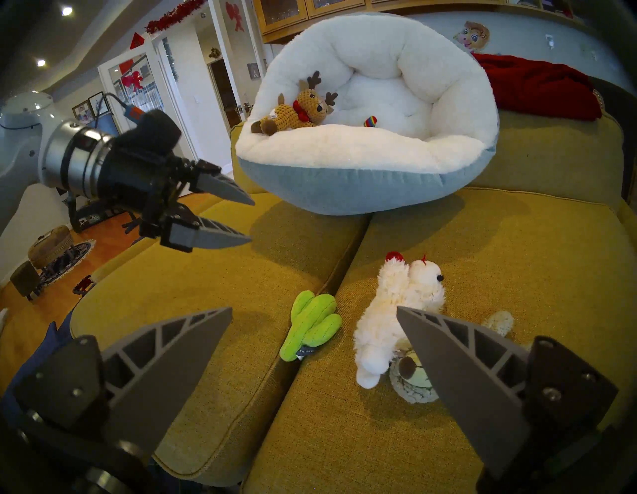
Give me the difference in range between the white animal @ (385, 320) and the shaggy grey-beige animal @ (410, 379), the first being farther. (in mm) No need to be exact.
30
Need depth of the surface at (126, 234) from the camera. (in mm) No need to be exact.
2672
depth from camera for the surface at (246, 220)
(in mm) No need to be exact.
609
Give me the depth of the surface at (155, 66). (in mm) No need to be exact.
2456
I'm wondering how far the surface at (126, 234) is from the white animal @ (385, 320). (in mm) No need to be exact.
3380
